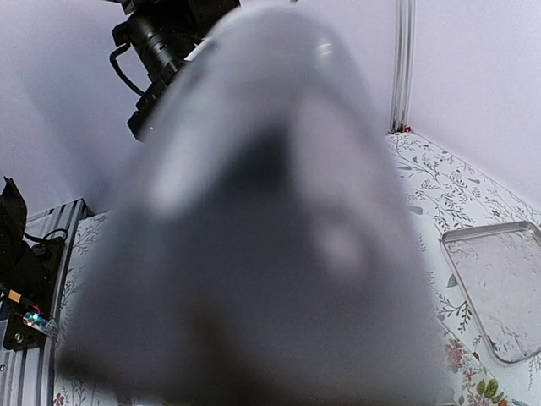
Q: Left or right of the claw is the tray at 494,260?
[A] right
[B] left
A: A
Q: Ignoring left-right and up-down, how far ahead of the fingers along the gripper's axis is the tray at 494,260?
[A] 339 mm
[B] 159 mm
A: B
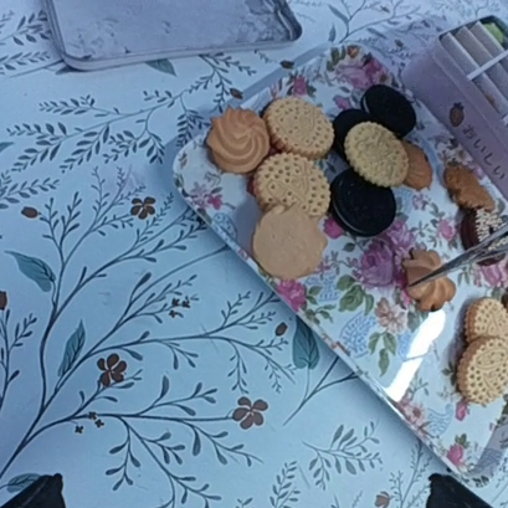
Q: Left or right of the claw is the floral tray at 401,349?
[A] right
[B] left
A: A
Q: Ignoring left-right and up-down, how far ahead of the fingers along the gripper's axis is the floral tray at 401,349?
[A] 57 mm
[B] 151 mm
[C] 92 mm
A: B
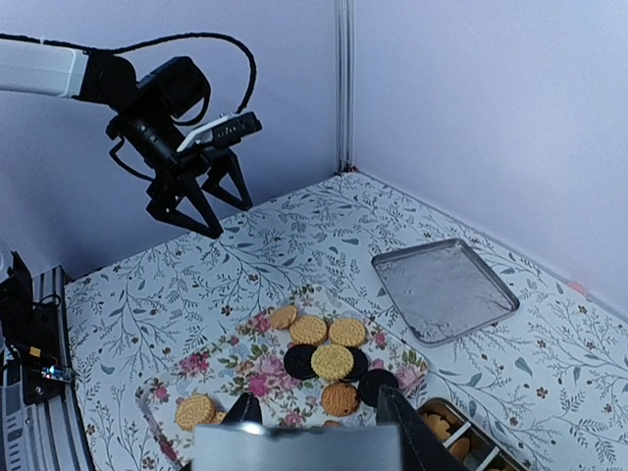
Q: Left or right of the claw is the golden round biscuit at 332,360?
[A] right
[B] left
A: A
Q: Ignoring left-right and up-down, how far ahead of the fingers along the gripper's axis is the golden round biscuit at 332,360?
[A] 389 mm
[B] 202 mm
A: B
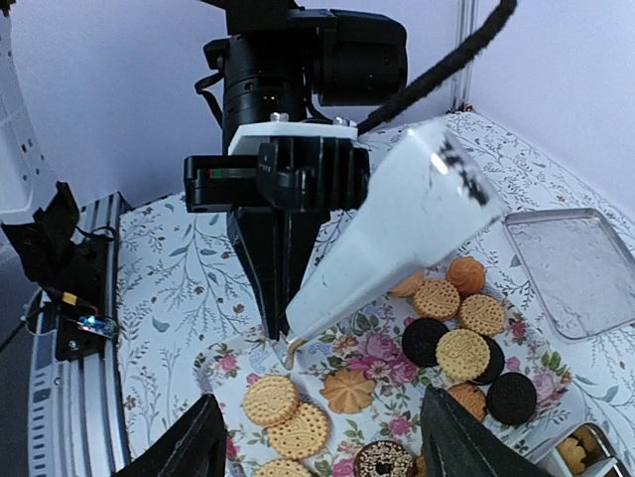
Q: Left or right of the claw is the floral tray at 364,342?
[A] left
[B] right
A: B
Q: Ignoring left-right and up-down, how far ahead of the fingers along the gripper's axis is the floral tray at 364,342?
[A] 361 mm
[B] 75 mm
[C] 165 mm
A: C
